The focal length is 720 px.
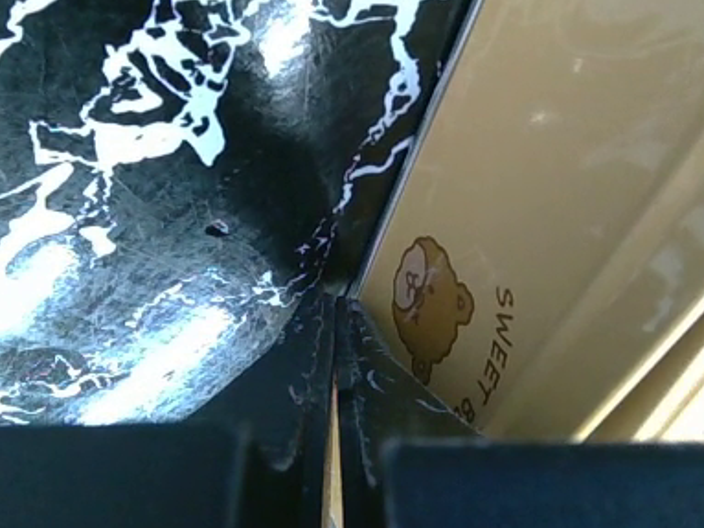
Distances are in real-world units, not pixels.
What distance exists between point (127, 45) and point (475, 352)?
6.6 cm

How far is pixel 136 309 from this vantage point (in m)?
0.14

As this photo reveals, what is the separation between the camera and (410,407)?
8.8 cm

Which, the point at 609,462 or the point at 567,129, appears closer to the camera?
the point at 609,462

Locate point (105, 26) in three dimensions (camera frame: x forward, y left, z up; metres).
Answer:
(0.091, 0.032, 0.031)

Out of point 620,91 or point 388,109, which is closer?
point 620,91

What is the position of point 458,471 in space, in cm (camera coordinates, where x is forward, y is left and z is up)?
(3.4, -0.5, -1.0)

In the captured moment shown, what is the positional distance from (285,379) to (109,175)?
0.141ft

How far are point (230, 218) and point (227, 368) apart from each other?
0.160ft

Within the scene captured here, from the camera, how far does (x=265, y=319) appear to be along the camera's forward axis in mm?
153

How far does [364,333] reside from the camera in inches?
4.60

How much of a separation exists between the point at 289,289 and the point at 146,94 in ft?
0.19

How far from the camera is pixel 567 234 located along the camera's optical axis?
0.297 ft

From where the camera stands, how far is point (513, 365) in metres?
0.10

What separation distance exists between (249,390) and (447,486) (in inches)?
2.45

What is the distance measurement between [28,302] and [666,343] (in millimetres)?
102

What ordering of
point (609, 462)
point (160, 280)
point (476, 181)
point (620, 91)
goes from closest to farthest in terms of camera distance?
point (609, 462), point (620, 91), point (476, 181), point (160, 280)

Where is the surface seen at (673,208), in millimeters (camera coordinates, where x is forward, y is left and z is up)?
(77, -35, 6)

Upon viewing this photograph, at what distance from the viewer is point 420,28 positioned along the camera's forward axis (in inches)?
4.28

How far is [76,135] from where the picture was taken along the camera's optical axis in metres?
0.10

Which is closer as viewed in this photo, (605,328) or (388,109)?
(605,328)

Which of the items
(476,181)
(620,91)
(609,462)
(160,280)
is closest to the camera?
(609,462)

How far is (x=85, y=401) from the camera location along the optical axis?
0.15m
